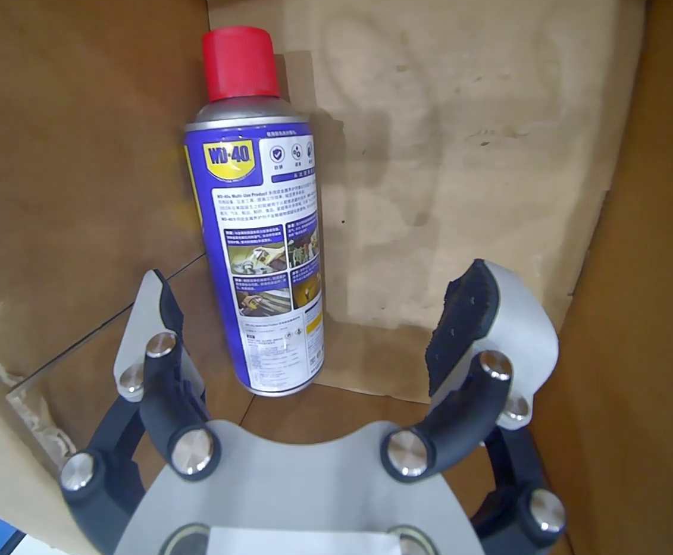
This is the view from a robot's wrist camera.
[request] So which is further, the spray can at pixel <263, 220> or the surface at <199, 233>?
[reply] surface at <199, 233>
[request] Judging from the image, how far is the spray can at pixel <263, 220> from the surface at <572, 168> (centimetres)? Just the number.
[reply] 16.3
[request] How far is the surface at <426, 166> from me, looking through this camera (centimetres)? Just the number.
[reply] 15.9
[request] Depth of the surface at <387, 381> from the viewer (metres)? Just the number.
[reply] 0.240
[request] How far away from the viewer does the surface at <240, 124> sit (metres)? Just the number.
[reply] 0.109
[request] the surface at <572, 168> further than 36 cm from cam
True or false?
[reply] false
